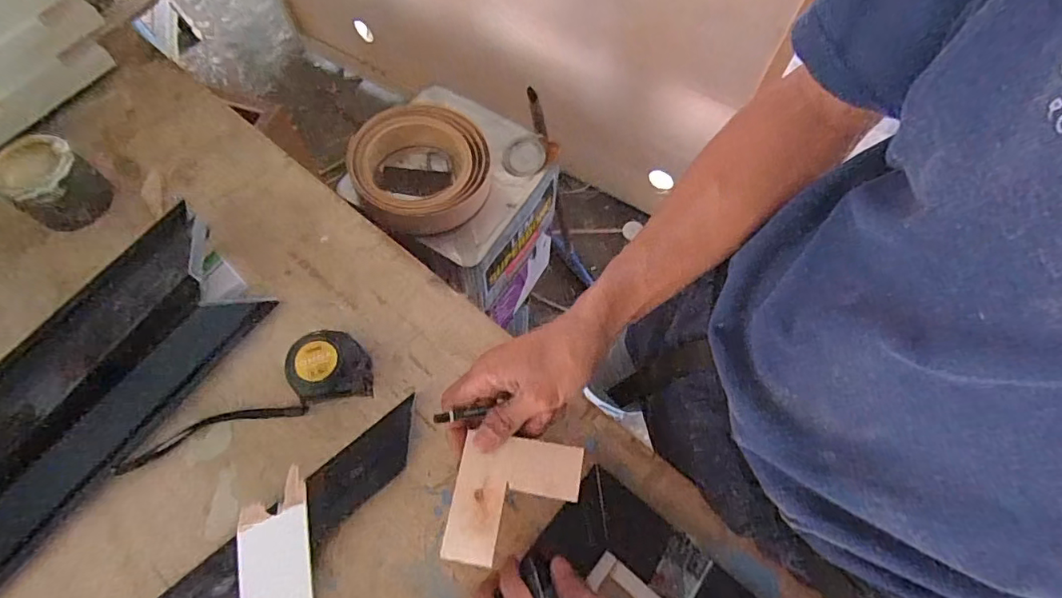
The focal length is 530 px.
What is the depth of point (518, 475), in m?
0.387
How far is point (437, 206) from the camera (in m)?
0.685
